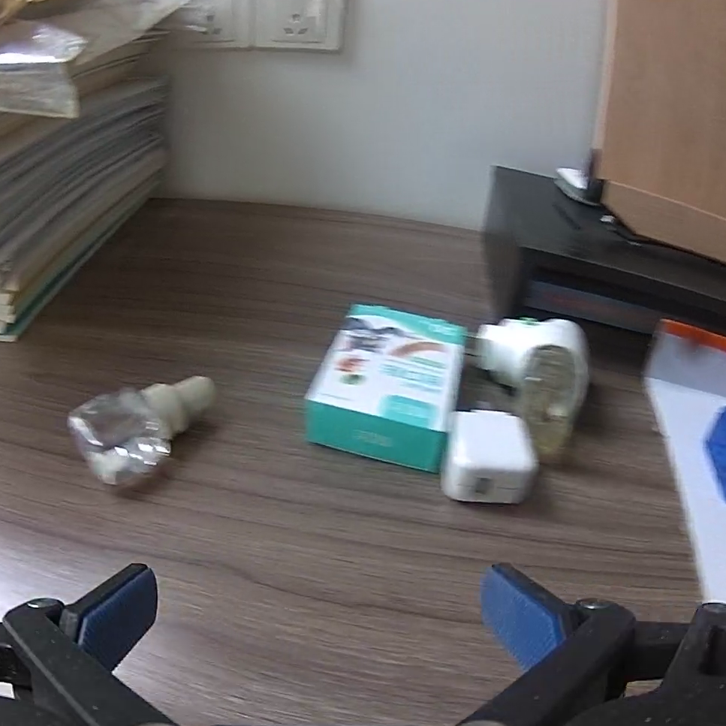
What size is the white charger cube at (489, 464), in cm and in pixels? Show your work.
Actual span ~ 4.8 cm
Endpoints: (487, 504), (494, 411)
Span in pixels = sqrt((494 - 487)**2 + (504 - 411)**2) = 93 px
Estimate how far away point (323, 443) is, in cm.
29.6
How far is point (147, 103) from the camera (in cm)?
45.3
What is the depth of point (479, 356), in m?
0.364
